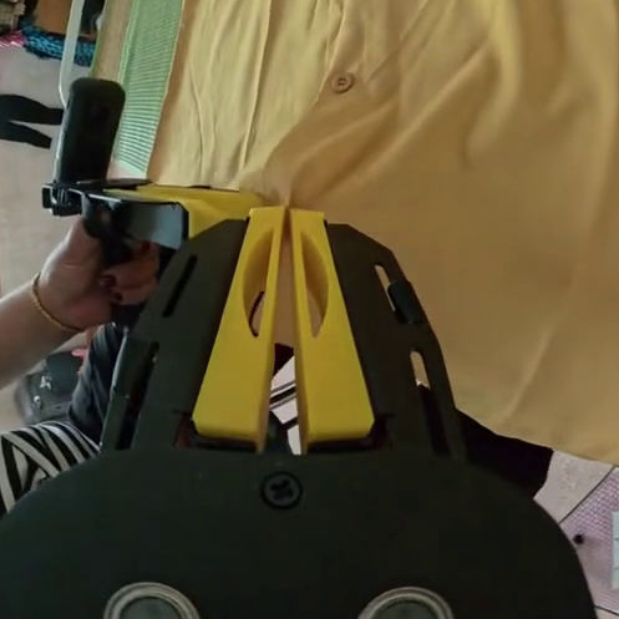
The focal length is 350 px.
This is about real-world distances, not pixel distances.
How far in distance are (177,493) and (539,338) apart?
186 millimetres

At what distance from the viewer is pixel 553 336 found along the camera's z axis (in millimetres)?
164

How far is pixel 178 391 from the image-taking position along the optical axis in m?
0.068

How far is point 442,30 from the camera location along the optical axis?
0.153 metres

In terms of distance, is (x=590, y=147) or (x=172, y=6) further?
(x=172, y=6)

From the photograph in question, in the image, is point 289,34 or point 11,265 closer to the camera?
point 289,34

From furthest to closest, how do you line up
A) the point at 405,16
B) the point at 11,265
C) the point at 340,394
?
the point at 11,265
the point at 405,16
the point at 340,394

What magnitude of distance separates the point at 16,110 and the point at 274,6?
10.509 feet

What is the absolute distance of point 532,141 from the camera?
144 millimetres

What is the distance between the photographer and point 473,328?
19.1cm

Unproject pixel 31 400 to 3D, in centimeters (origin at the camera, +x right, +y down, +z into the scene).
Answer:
(-267.8, 107.0, 281.1)

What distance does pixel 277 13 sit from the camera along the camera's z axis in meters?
0.236

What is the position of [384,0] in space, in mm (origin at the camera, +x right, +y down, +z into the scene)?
(56, -199, 169)

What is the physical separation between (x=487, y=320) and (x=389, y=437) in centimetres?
14.6

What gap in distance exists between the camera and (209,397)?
68 mm

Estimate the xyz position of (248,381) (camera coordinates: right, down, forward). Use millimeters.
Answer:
(-12, 15, 72)

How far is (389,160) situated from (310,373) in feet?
0.540

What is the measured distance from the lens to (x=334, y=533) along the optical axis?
4.9 centimetres

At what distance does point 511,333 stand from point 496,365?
0.069 feet

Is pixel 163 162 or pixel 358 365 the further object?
pixel 163 162

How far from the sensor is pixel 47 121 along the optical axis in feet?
7.136

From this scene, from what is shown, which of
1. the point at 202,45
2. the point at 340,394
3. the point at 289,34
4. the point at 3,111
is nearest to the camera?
the point at 340,394

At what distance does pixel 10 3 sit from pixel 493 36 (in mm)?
2560
